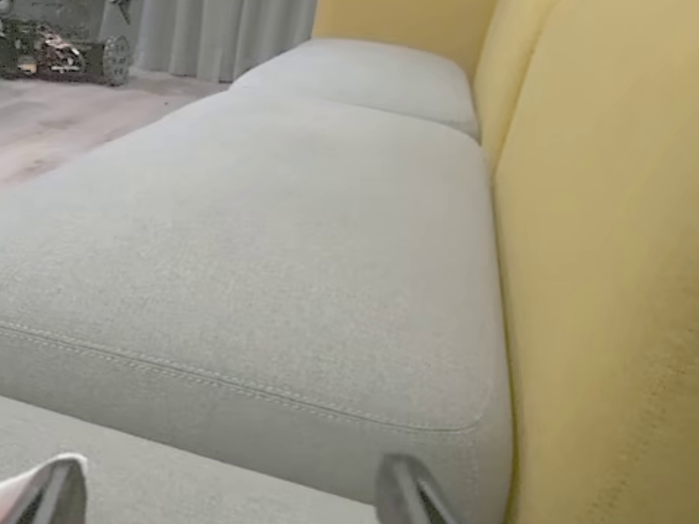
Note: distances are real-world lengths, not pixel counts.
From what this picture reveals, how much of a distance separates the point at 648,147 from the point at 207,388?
0.34 metres

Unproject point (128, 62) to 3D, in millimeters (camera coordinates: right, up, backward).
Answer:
(-975, 873, -3310)

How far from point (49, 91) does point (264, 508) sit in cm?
295.5

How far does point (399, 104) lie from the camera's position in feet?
5.38

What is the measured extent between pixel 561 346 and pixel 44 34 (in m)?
3.09

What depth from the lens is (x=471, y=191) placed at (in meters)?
1.11

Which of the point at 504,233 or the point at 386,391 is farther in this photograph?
the point at 504,233

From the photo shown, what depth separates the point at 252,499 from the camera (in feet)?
1.13

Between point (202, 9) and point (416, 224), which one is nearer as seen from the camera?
point (416, 224)

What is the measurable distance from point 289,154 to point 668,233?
1.995 feet

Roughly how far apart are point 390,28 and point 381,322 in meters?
2.29

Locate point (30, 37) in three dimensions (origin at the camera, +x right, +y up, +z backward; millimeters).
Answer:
(-1328, 939, -3084)

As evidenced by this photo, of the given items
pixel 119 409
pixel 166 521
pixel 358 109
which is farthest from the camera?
pixel 358 109

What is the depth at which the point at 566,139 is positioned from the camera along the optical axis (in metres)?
0.85

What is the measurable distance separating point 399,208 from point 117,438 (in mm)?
568

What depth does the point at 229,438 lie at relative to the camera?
512mm

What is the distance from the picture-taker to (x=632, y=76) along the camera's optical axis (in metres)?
0.67

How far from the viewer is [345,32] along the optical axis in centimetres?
280.9

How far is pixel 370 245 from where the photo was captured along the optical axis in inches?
29.78

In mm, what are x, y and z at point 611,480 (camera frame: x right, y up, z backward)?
(165, -138, -469)

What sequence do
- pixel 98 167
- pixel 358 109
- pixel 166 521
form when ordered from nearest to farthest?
pixel 166 521
pixel 98 167
pixel 358 109

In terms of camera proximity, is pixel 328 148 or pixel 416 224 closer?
pixel 416 224

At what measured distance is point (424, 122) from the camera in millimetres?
1483
